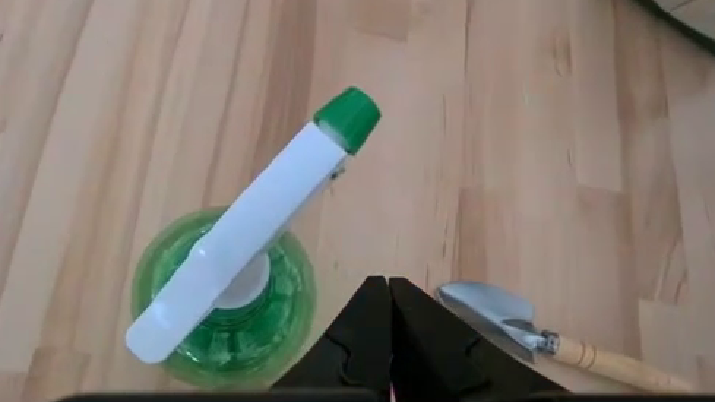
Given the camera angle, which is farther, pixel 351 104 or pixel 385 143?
pixel 385 143

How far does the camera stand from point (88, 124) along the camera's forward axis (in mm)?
274

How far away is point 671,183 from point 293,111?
0.301m

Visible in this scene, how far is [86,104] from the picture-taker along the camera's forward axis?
0.278 m

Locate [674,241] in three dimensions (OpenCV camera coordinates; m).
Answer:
(0.240, 0.031, 0.360)

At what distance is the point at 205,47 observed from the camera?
309mm

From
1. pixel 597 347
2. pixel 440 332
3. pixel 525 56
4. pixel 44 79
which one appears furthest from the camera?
pixel 525 56

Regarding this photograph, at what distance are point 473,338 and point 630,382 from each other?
28.8cm

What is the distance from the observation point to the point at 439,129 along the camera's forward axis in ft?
1.101

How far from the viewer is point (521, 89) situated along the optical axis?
366 mm

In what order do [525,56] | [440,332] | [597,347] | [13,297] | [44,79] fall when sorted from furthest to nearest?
[525,56]
[597,347]
[44,79]
[13,297]
[440,332]

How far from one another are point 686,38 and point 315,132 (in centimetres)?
45.1

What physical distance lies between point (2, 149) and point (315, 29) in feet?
0.676

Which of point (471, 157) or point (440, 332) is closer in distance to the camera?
point (440, 332)

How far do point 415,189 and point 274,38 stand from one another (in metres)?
0.140

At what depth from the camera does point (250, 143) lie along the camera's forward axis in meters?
0.297

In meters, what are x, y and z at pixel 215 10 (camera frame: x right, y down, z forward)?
(-0.095, -0.127, 0.319)

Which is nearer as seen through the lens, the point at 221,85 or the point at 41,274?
the point at 41,274

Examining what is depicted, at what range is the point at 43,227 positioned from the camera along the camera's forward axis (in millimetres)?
251

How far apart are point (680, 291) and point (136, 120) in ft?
1.287

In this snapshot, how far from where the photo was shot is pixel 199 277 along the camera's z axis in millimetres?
125

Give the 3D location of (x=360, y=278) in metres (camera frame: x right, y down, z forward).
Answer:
(0.002, 0.048, 0.288)

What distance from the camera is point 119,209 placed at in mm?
264
